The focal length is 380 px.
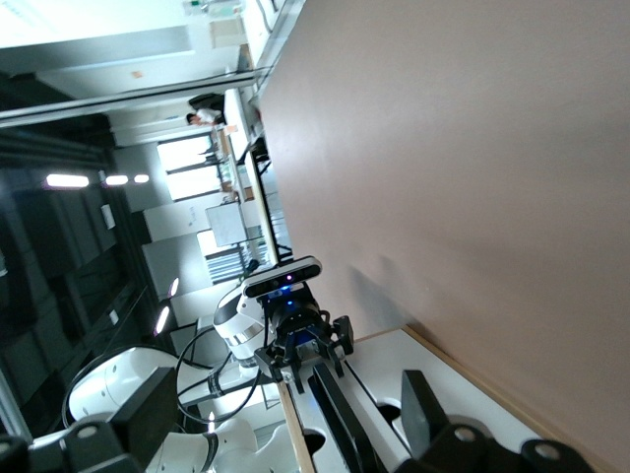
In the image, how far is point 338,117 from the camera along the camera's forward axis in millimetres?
631

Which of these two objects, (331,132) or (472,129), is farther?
(331,132)

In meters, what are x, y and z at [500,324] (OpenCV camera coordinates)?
(0.167, 0.079, 0.345)

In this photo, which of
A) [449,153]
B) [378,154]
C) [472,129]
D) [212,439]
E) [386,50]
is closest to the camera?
[472,129]

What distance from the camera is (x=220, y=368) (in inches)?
26.35

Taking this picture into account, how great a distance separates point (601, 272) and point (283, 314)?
1.248 ft

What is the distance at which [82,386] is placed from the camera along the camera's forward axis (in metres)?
0.673

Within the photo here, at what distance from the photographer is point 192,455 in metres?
0.834

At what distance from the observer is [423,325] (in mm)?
505

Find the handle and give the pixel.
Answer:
(338, 418)

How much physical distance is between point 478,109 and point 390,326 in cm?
41.8

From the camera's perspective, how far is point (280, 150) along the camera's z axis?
123.1 centimetres

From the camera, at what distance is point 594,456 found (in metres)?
0.275

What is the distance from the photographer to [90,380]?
670mm

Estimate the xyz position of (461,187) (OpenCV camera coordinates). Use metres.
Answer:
(0.133, -0.047, 0.352)

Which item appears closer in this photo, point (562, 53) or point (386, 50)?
point (562, 53)

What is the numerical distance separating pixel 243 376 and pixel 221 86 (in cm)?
106.5

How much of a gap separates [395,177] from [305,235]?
2.339ft
